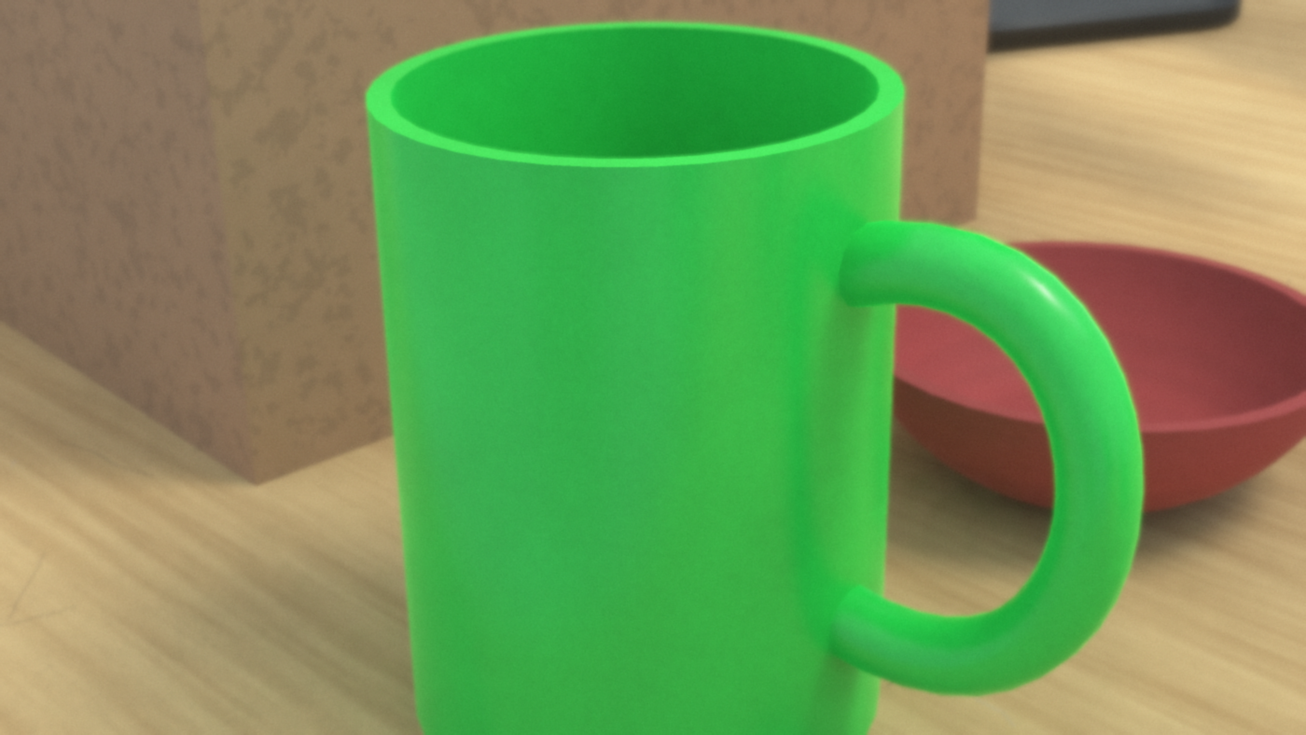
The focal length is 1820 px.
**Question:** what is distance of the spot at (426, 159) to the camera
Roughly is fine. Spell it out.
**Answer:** Twenty-one centimetres.

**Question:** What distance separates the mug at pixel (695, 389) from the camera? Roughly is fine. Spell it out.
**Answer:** Twenty-one centimetres.

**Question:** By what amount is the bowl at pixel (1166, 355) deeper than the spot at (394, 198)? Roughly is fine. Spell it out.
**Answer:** Thirteen centimetres.

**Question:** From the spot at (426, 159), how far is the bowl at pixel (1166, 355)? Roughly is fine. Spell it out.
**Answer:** Eighteen centimetres.

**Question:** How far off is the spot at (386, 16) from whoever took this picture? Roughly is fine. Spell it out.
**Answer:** Thirty-one centimetres.

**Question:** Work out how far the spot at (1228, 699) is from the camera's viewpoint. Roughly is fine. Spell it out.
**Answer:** Twenty-six centimetres.

